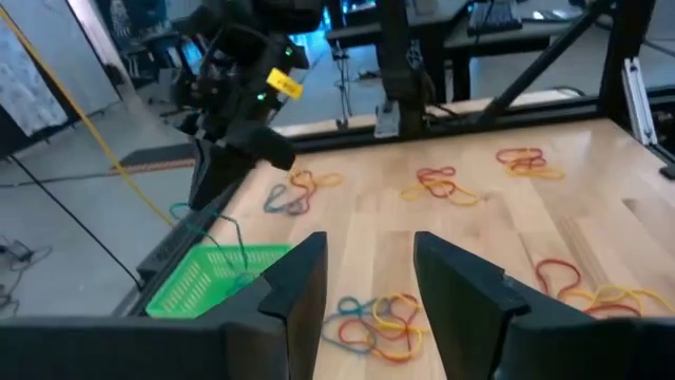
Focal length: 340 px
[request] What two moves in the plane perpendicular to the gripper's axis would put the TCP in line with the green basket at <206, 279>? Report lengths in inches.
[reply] left by 7.8 inches / down by 8.7 inches
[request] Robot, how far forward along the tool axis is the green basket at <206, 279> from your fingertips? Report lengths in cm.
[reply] about 31.0 centimetres
